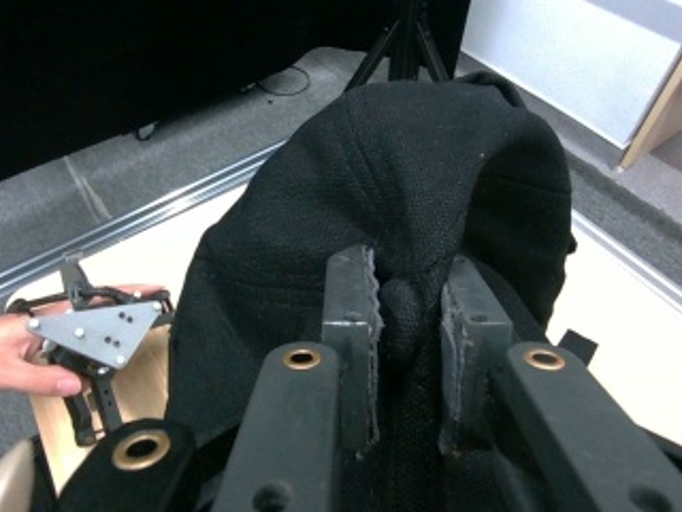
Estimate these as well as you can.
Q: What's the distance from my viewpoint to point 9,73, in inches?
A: 48.6 in
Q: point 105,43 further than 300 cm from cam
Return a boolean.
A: false
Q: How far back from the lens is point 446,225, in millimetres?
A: 102 mm
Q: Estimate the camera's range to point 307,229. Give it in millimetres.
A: 135 mm
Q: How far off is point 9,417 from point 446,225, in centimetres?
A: 137.1 cm
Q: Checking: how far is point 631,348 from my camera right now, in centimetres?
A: 46.3 cm
